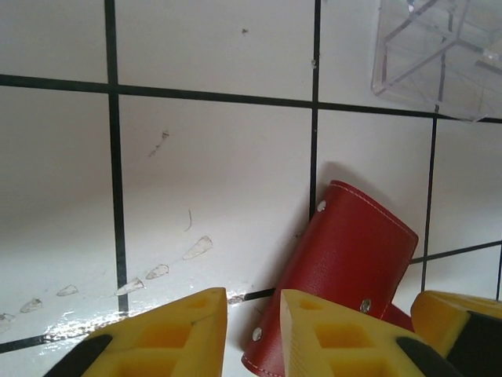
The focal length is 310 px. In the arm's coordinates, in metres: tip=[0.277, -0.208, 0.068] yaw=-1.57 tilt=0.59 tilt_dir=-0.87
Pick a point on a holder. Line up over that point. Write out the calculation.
Holder: at (353, 259)
Going straight down, the gripper lands at: (195, 251)
Offset right in the image ~ 0.078 m
Offset up in the image ~ -0.009 m
Image right, in the arm's axes = (cos(yaw), sin(yaw)) = (cos(-1.57), sin(-1.57)) = (0.001, -1.000)
Image up, in the arm's axes = (-sin(yaw), cos(yaw)) = (1.000, 0.001)
Move = offset right * image right + offset up * image up = 0.078 * (0.001, -1.000) + (-0.009) * (1.000, 0.001) = (-0.009, -0.078) m
Goal = tip + move = (0.277, -0.208) + (-0.009, -0.078) = (0.268, -0.286) m
Distance to move = sqrt((-0.009)**2 + (-0.078)**2) = 0.079 m
Lined up before the move (within 0.02 m)? 0.079 >= 0.02, so no
